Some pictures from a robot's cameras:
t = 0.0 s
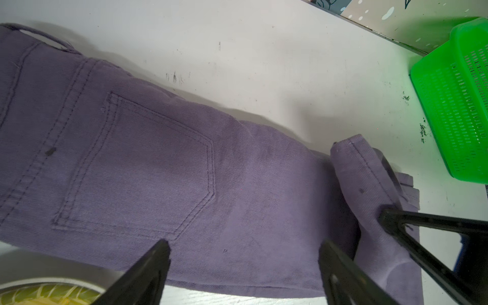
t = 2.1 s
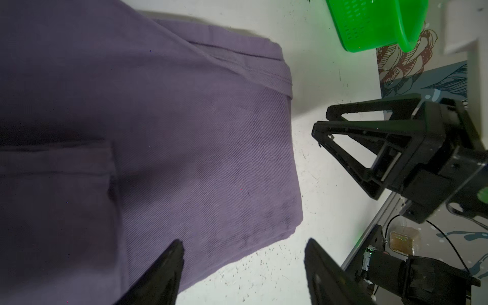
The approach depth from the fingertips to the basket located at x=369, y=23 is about 29.3 centimeters.
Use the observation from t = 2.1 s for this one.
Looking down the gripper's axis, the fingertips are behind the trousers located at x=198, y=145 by 7.8 centimeters.
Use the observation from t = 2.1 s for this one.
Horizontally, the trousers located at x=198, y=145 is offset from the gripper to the left.
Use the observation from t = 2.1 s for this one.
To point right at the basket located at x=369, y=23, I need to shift 21.9 centimeters right and 13.6 centimeters up.
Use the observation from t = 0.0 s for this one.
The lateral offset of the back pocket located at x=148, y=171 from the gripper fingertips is 10.2 centimeters left.
